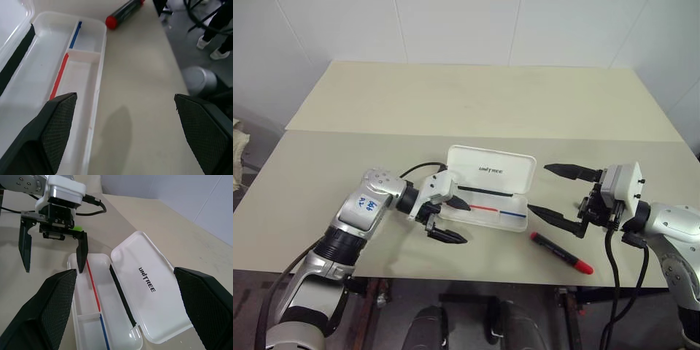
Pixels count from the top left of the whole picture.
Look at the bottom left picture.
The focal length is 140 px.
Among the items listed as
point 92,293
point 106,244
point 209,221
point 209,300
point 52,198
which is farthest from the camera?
point 209,221

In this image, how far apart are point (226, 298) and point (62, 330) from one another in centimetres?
7.9

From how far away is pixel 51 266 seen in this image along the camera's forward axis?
288mm

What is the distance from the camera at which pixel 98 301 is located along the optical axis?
24.2 cm

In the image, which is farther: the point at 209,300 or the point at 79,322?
the point at 79,322

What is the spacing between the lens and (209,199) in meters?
0.63

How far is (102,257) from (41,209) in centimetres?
15.6

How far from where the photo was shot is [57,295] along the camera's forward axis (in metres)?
0.07

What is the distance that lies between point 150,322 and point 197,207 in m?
0.66

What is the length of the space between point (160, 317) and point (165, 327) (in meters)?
0.01

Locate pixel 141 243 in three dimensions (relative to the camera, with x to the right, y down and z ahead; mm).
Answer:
(54, -37, 292)

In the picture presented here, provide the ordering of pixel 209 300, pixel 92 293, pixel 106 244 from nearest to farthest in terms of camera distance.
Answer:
pixel 209 300 → pixel 92 293 → pixel 106 244

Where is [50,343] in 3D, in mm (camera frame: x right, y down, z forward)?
(-28, 35, 62)

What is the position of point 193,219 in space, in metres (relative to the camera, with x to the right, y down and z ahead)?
(0.381, -0.210, 0.695)

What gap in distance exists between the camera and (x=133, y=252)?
0.29 m

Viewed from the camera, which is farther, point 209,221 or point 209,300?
point 209,221

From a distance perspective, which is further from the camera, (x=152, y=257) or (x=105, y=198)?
(x=105, y=198)

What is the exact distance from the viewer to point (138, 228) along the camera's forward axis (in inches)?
20.26

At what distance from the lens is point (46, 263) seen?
0.955 ft

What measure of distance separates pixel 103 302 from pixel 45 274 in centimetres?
12.2

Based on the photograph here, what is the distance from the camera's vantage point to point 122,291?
0.27 metres

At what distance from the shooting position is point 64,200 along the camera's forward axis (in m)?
0.18

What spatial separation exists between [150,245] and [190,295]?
0.20 m
